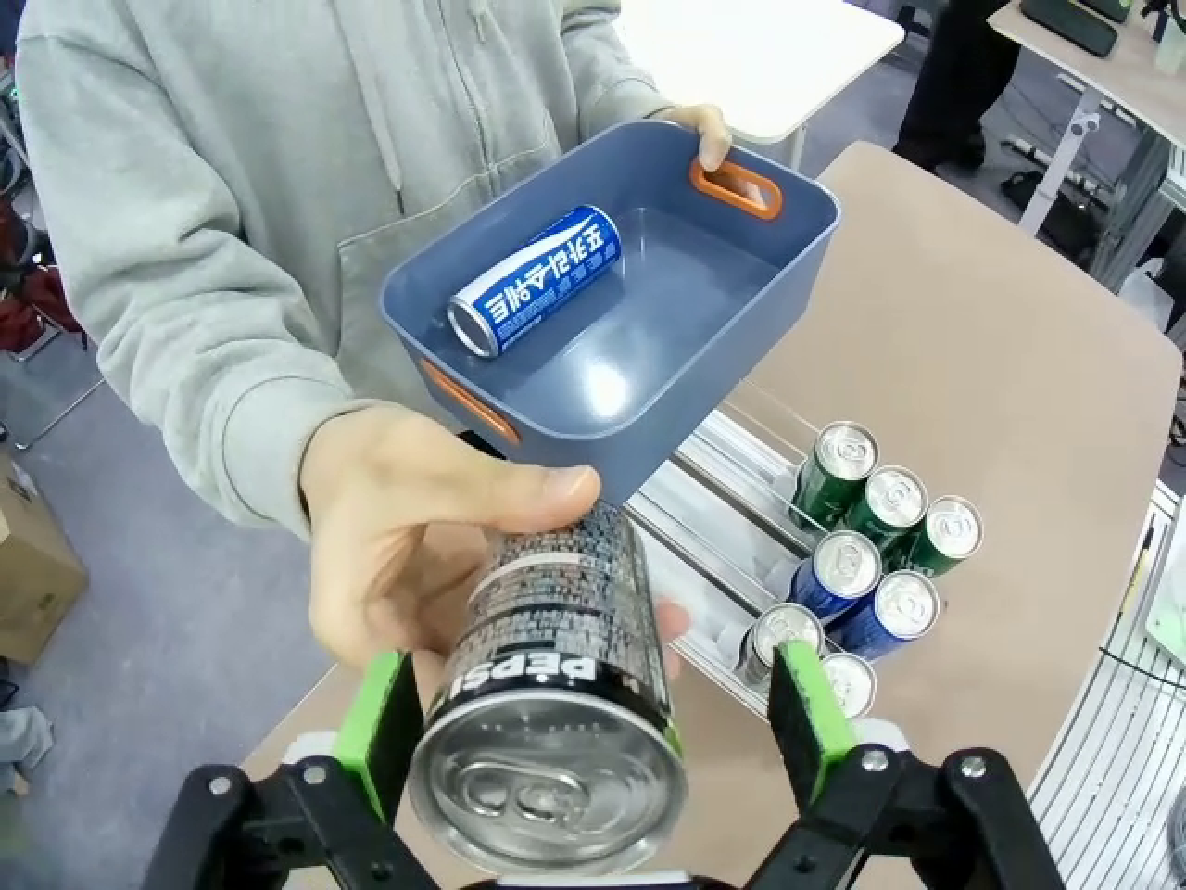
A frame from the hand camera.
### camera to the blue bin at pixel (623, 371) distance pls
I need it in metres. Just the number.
0.45

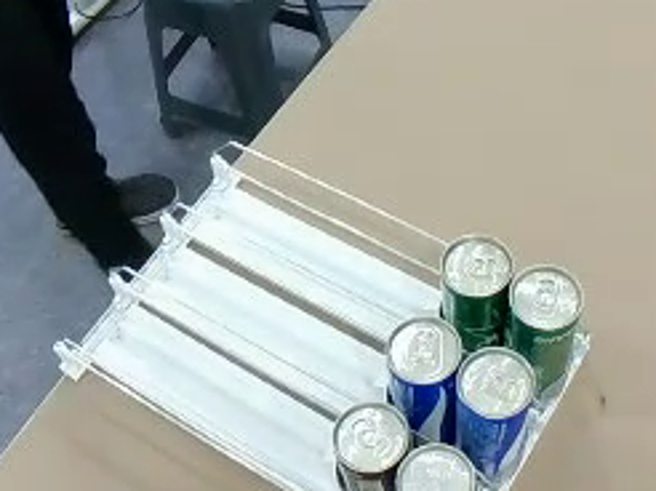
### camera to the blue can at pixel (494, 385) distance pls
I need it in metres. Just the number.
0.62

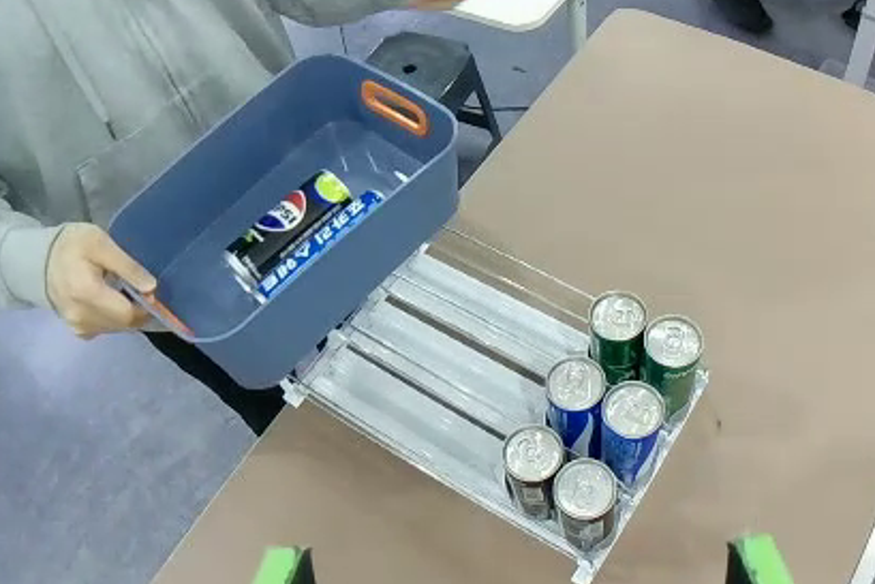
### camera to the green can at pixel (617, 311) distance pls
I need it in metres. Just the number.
0.67

